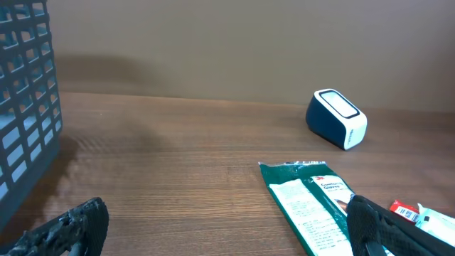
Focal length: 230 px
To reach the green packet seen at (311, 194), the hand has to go right.
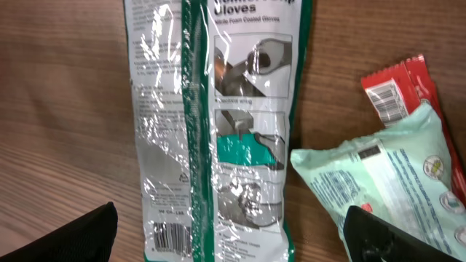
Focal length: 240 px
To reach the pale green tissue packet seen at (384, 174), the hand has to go right.
